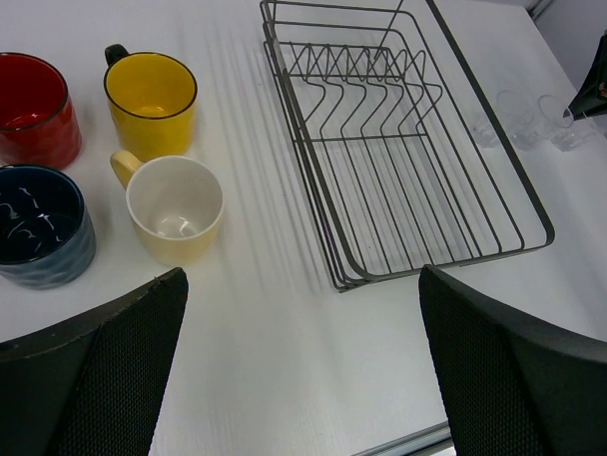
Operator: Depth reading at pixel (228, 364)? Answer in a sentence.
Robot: Pixel (228, 364) has a depth from the camera of 0.381 m.
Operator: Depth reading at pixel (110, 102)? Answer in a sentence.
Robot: Pixel (110, 102) has a depth from the camera of 0.371 m.
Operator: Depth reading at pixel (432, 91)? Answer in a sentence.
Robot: Pixel (432, 91) has a depth from the camera of 0.635 m.
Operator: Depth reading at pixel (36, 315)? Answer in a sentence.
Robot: Pixel (36, 315) has a depth from the camera of 0.354 m.
